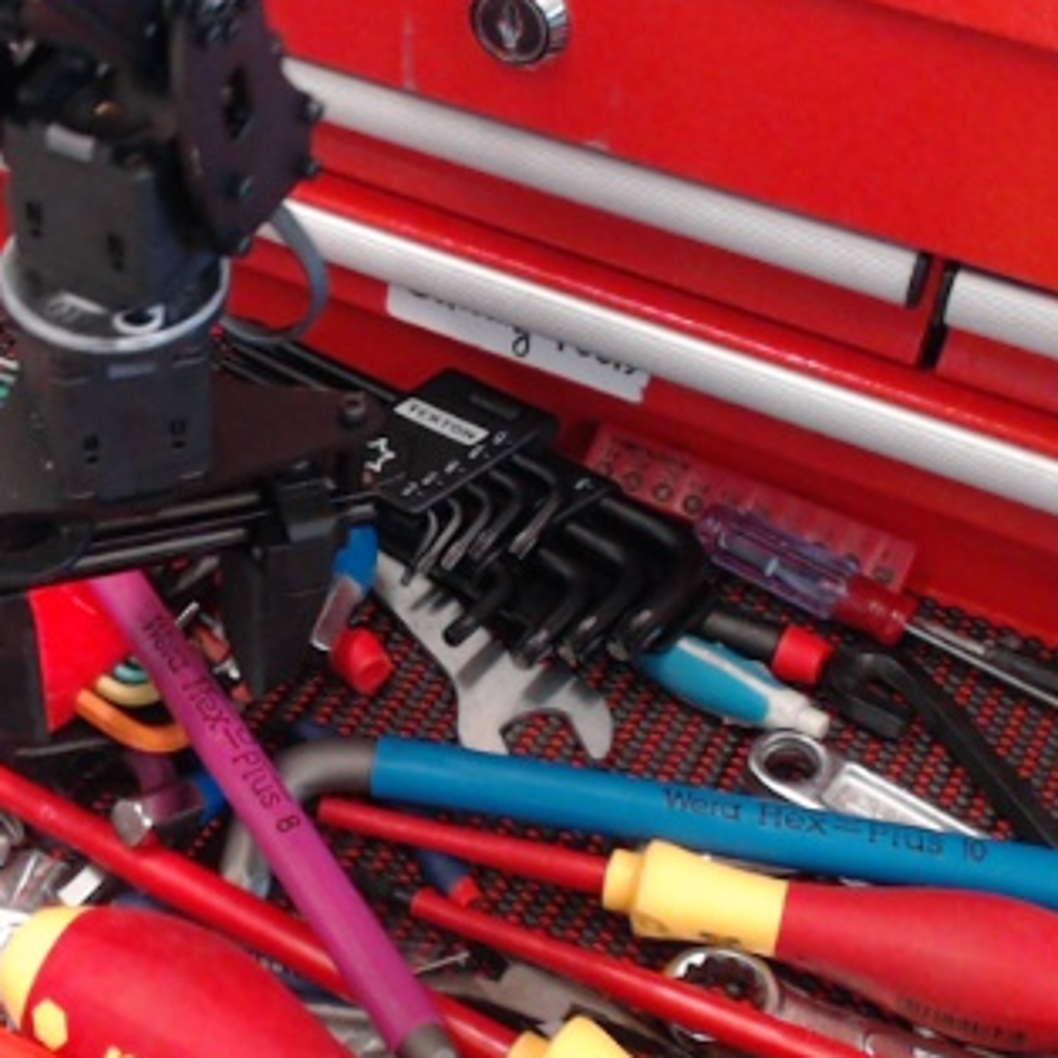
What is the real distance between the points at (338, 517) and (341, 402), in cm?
2.5
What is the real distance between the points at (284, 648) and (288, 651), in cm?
0.2
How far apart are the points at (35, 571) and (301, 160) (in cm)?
9.9
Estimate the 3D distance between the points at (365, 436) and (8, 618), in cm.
7.7
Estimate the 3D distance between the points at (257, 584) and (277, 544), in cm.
2.1
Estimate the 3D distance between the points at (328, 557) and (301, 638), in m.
0.025
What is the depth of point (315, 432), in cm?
39.7
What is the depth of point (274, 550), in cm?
40.2
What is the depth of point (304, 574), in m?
0.410
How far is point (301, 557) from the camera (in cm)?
40.6
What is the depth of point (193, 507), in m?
0.407
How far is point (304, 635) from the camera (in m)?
0.425
